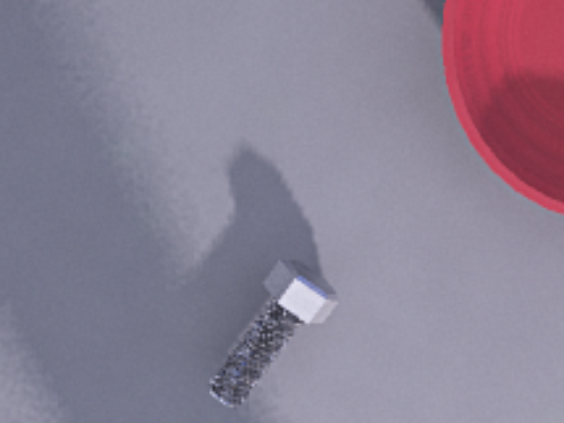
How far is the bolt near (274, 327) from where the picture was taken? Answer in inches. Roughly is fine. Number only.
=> 10
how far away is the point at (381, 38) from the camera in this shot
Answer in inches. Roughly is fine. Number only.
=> 10
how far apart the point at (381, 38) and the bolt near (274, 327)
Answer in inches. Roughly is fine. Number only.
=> 3
